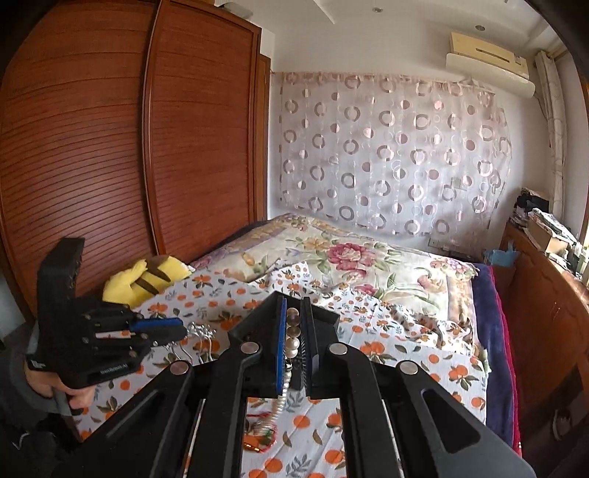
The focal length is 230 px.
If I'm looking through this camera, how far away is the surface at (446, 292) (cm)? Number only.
89.1

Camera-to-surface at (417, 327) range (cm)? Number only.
68.0

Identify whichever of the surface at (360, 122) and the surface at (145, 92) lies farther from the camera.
surface at (360, 122)

